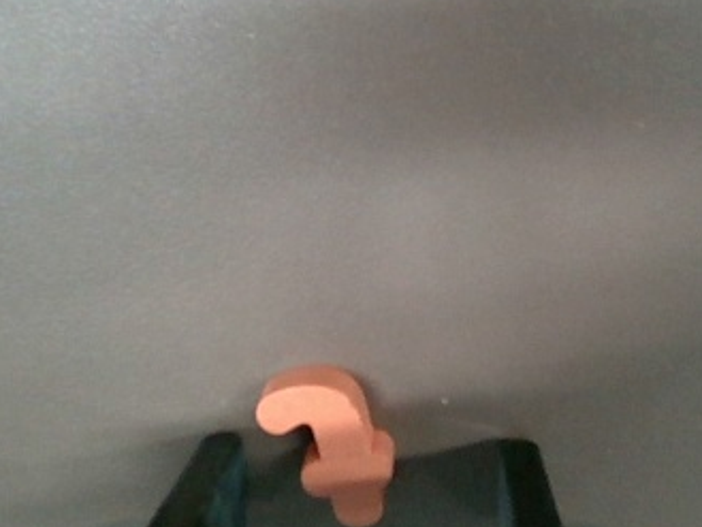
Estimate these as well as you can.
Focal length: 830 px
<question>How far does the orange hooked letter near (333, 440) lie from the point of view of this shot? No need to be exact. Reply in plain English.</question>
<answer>Roughly 15 cm from the viewpoint.</answer>
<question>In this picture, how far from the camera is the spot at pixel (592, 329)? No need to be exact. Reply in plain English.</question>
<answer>15 cm.</answer>
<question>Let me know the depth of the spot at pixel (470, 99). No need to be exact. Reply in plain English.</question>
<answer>About 13 cm from the camera.</answer>
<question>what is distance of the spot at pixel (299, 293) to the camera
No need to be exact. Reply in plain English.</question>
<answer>Estimated at 15 cm.</answer>
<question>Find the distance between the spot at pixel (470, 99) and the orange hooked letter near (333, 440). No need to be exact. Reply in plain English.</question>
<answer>The distance is about 6 cm.</answer>
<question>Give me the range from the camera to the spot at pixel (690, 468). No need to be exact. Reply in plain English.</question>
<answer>15 cm.</answer>
